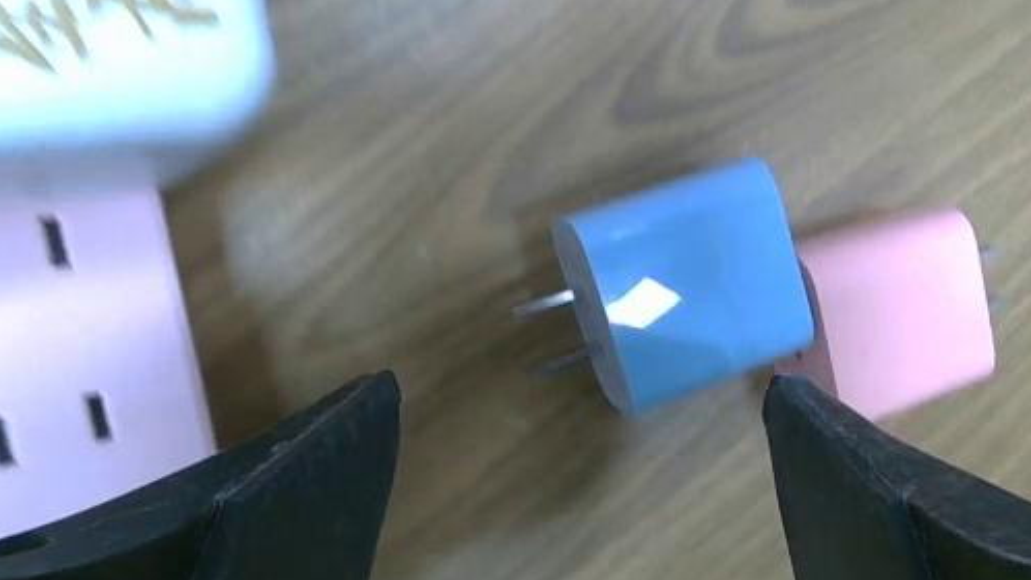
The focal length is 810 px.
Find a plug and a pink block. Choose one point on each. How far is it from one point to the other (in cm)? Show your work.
Plug: at (684, 291), depth ≈ 15.5 cm
Pink block: at (895, 288), depth ≈ 17.0 cm
Gap across the image ≈ 4.6 cm
Depth gap = 17.0 − 15.5 = 1.5 cm
Total distance = √(gap across the image² + depth gap²) = √(4.6² + 1.5²) = 4.8 cm
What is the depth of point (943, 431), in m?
0.211
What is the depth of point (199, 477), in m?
0.095
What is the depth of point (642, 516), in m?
0.188
